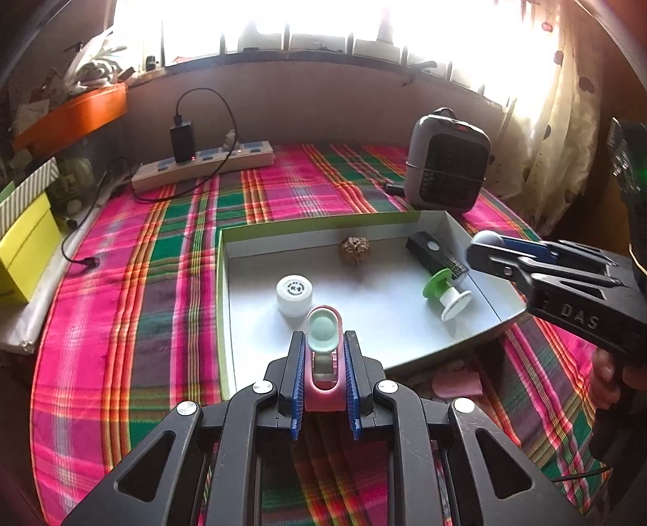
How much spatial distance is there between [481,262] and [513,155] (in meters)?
0.746

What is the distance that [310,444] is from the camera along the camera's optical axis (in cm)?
12.5

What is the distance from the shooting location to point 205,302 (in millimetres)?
191

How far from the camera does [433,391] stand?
0.131 metres

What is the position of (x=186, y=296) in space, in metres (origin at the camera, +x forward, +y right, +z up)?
(0.193, -0.119, -0.019)

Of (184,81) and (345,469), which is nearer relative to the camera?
(345,469)

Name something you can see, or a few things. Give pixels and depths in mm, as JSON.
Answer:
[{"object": "shallow grey cardboard box", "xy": [441, 221], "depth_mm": 264}, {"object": "pale green oval cap", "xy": [323, 347], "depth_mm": 106}]

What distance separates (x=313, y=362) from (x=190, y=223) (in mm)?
244

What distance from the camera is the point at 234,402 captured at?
2.70 inches

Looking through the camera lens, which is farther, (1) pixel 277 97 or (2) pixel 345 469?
(1) pixel 277 97

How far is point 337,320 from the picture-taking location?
11.5 cm

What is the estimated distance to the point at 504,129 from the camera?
0.541 metres

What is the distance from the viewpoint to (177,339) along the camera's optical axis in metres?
0.164

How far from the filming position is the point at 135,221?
0.263 meters

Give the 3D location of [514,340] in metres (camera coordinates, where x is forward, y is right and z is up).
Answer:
(0.183, 0.184, -0.063)

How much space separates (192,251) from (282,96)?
1.343 feet

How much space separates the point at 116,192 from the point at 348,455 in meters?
0.528
